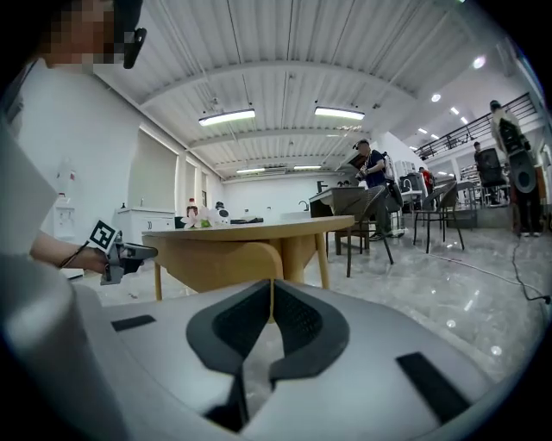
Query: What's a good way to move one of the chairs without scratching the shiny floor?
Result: Lift it clear of the floor instead of dragging it.
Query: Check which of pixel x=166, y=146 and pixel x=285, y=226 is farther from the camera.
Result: pixel x=166, y=146
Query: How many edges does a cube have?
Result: Twelve
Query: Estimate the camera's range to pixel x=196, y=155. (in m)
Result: 3.69
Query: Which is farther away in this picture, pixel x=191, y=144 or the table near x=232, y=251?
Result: pixel x=191, y=144
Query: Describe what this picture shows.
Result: A wide-angle view of a large, bright room with a wooden table, chairs and several people, seen from behind a gripper's dark jaws.
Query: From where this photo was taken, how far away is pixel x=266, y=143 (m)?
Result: 3.95
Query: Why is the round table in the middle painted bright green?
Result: It isn't green; it's a light wood colour.
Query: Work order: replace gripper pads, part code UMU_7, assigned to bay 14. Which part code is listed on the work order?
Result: UMU_7
